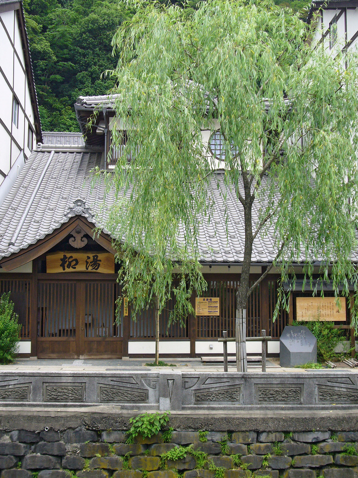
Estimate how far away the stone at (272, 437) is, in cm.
921.4
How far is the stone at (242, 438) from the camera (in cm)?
919.8
